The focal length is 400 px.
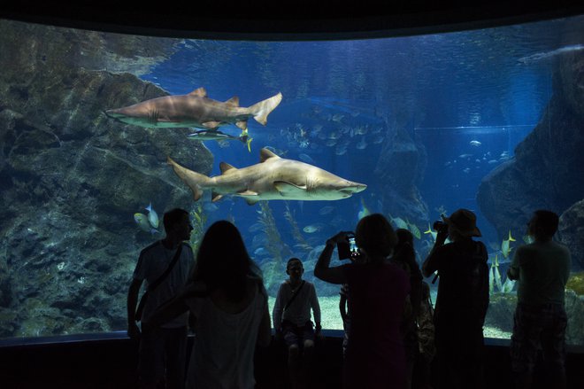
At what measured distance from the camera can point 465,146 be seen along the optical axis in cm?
5456

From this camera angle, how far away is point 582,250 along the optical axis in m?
10.3

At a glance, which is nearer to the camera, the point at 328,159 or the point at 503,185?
the point at 503,185

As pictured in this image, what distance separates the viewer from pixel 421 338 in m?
3.16

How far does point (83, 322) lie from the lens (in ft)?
29.1

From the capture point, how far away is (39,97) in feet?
34.4

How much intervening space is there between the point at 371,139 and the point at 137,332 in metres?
25.1

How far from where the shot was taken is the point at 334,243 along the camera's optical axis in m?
2.37

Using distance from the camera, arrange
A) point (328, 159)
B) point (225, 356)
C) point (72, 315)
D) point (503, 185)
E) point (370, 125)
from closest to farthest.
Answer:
point (225, 356)
point (72, 315)
point (503, 185)
point (370, 125)
point (328, 159)

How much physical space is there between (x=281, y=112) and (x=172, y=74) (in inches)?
558

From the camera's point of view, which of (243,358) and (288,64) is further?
(288,64)

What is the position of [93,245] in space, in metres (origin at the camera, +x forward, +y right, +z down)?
(9.79, -4.84, 1.25)

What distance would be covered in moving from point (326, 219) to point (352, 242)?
3149cm

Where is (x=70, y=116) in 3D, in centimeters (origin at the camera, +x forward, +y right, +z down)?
(1057, -583, -205)

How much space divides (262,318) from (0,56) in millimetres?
12137

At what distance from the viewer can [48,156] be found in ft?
33.7

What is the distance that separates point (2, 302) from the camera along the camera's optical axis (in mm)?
8828

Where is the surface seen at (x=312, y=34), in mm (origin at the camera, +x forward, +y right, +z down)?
(4676, 242, -1864)

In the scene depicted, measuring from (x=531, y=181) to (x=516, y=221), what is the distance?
186 cm

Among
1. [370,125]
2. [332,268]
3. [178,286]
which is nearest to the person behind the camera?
[332,268]

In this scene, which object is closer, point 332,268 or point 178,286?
point 332,268

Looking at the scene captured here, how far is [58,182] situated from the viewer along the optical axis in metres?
10.2

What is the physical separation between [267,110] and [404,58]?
14.9 metres
